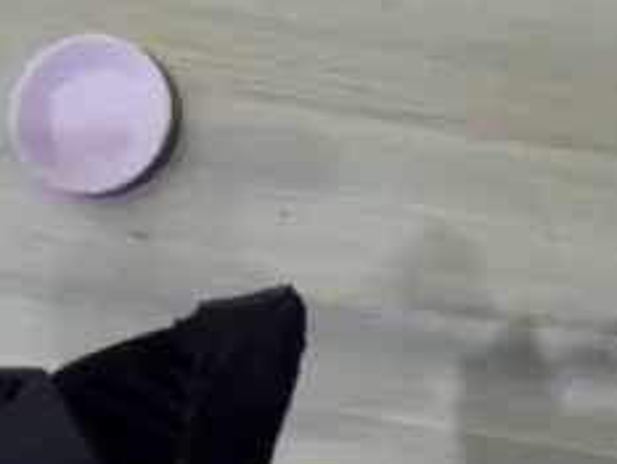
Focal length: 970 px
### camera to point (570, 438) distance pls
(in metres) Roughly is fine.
I'd estimate 0.45 metres.

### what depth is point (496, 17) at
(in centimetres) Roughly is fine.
Somewhere near 48 centimetres.

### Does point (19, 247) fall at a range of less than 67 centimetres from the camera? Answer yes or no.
Yes

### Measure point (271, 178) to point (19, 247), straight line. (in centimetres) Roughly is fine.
Approximately 13 centimetres.

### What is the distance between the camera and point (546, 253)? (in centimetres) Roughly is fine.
46 centimetres from the camera.

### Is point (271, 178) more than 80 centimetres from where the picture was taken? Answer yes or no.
No

